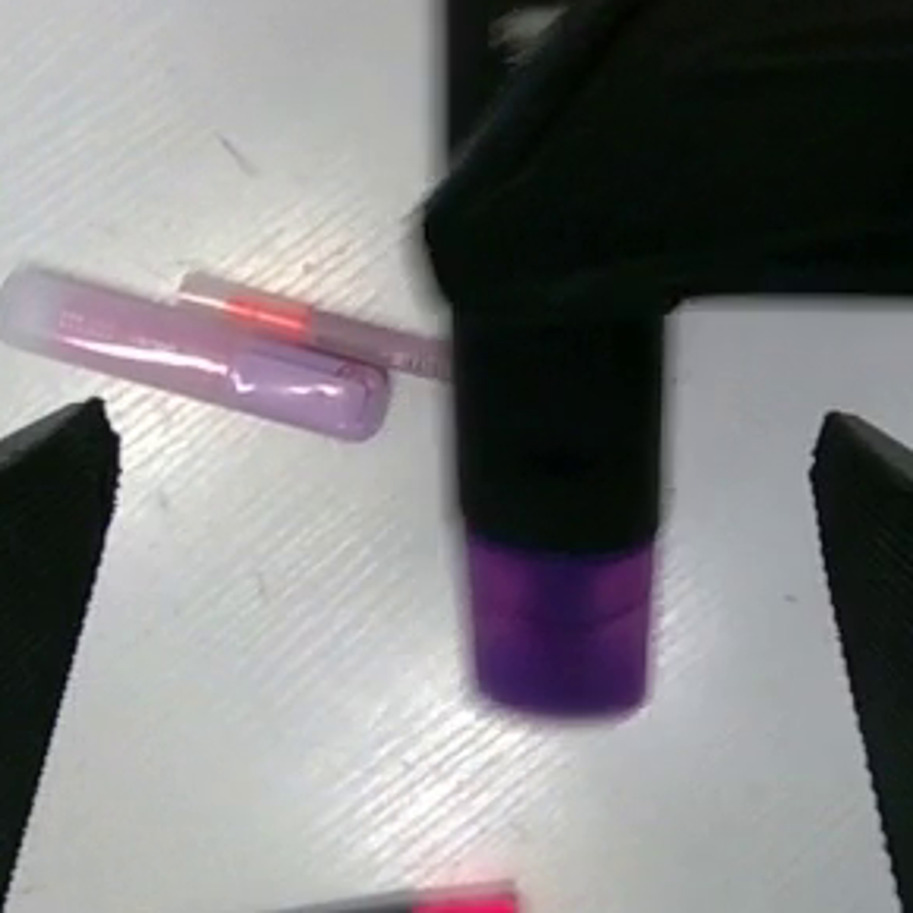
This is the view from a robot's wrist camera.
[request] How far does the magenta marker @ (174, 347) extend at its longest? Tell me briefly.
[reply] 11.9 centimeters.
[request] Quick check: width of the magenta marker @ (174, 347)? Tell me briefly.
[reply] roughly 2.6 centimeters
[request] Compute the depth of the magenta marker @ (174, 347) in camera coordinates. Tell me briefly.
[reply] 36.5 centimeters, roughly.
